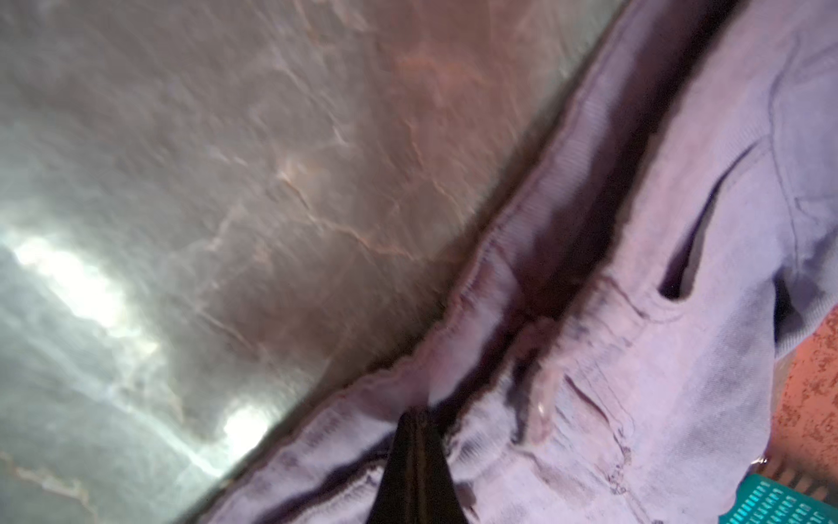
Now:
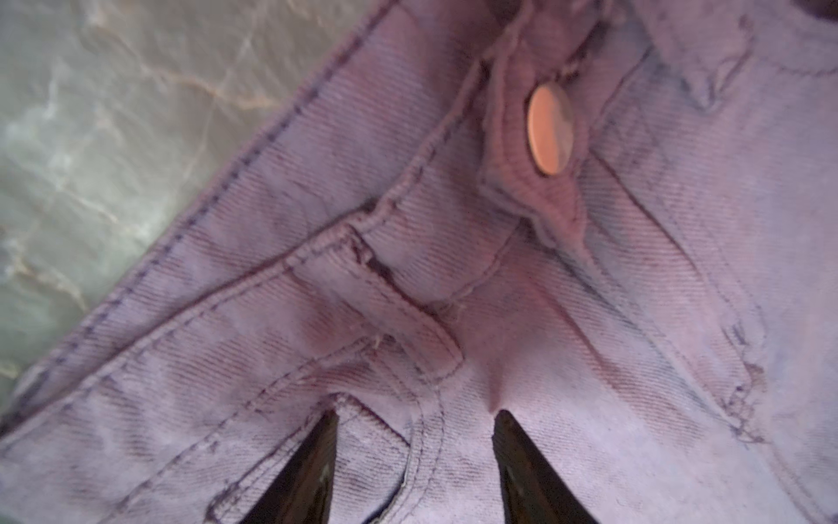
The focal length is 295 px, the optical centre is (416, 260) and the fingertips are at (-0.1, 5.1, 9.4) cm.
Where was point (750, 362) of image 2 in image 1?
[624, 446]
